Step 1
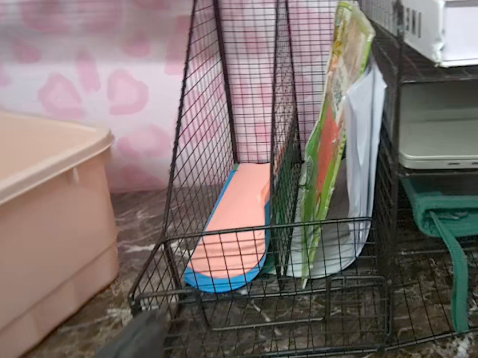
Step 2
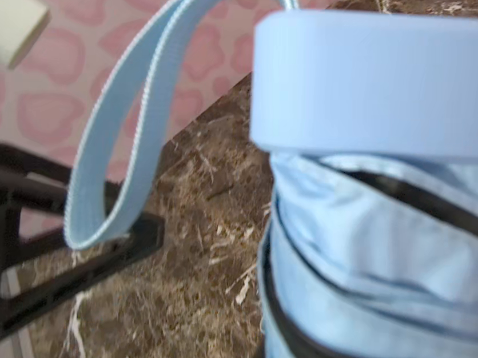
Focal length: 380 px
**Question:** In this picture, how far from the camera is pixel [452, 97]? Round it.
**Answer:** 5 cm

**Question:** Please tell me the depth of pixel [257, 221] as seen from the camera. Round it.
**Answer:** 47 cm

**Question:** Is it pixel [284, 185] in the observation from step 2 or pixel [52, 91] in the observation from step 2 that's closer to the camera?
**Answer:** Pixel [284, 185] in the observation from step 2

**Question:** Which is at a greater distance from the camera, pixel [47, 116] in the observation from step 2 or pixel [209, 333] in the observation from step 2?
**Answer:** Pixel [47, 116] in the observation from step 2

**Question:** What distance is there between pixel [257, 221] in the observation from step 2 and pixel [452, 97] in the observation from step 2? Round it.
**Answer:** 42 cm

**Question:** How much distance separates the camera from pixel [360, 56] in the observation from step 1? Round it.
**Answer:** 28 cm

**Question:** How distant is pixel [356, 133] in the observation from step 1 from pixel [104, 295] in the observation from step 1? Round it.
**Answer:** 30 cm

